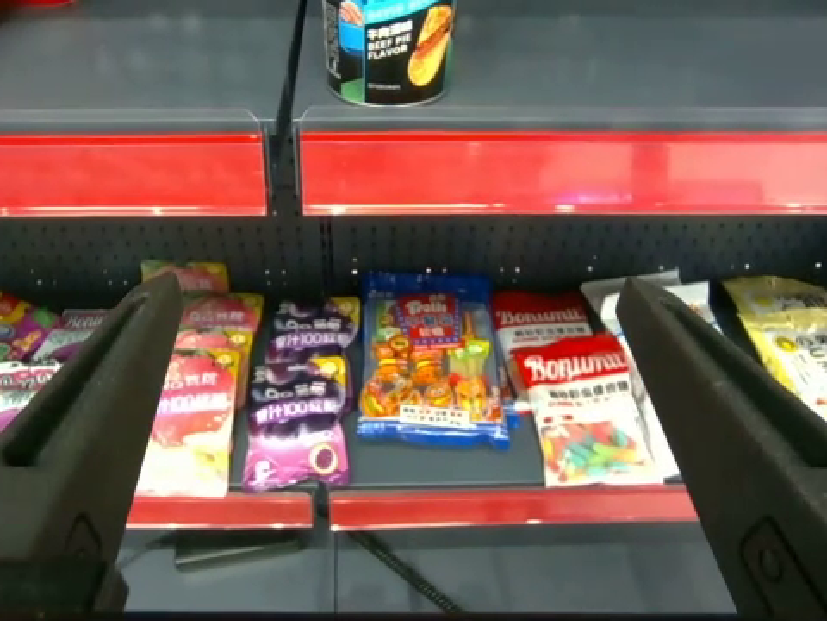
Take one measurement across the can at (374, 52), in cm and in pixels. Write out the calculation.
Actual span ≈ 6.1 cm
Edge pixels: (326, 52), (450, 52)
Apparent span = 450 - 326 = 124 px
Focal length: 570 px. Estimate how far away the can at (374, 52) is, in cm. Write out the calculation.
Distance = focal length × actual span / apparent span = 570 × 6.1 / 124 = 28.0 cm
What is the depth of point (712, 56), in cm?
32.8
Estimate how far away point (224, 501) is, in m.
0.580
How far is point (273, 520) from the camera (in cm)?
58.8
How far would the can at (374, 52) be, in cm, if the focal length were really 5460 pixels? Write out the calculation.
Distance = focal length × actual span / apparent span = 5460 × 6.1 / 124 = 268.6 cm
